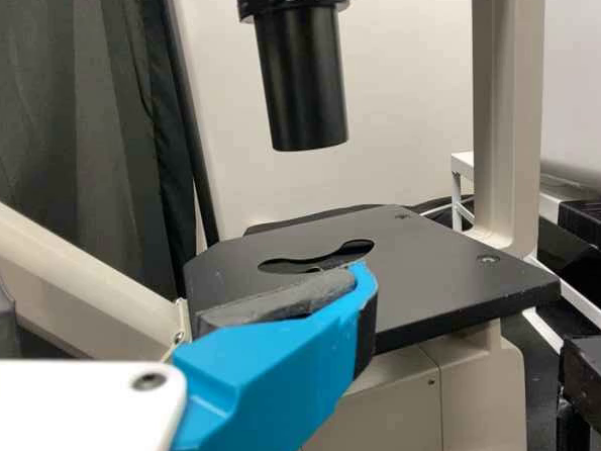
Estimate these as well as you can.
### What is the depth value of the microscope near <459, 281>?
9.7 in

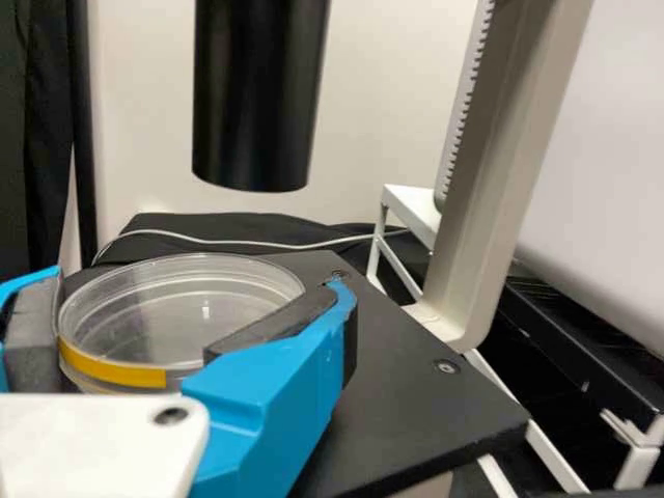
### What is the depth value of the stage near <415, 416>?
7.4 in

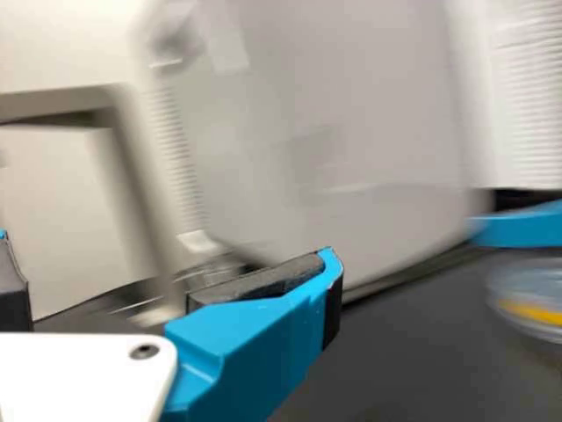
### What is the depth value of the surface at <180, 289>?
14.7 in

